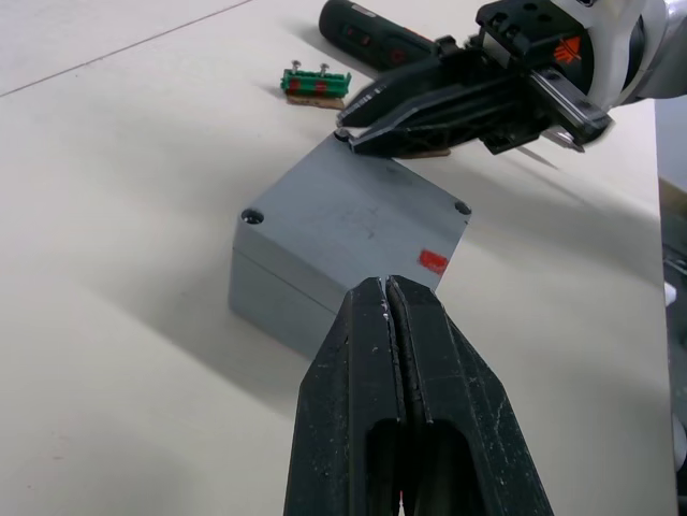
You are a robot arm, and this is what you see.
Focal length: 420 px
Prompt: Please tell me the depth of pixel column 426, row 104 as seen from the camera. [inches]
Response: about 7.0 in

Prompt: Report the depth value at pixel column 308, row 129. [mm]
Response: about 274 mm

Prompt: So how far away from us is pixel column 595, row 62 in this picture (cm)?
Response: about 18.5 cm

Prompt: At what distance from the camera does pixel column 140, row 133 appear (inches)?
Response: about 8.9 in

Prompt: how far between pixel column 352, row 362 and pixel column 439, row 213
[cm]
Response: about 11.3 cm

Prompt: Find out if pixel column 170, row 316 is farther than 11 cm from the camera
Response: yep

